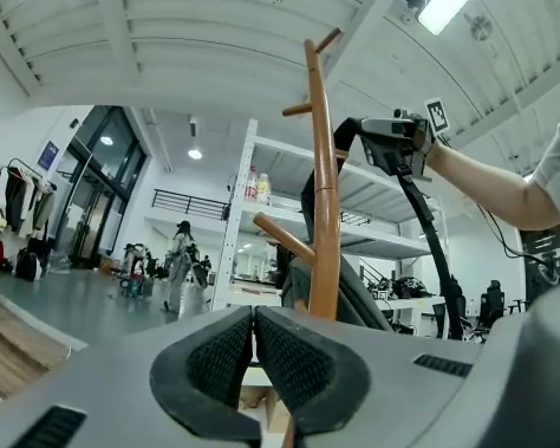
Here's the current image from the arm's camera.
> Please tell me the depth of pixel (x=282, y=233) as seen from the camera.
A. 0.4m B. 0.1m C. 0.2m D. 0.8m
C.
> Please tell me the depth of pixel (x=165, y=219) as seen from the camera.
A. 5.8m B. 11.0m
A.
> Please tell me the depth of pixel (x=174, y=171) as seen from the camera.
A. 9.4m B. 6.3m C. 4.2m
B.
> Please tell me the depth of pixel (x=299, y=124) as seen from the camera.
A. 0.5m B. 1.8m C. 0.9m D. 0.2m
B.
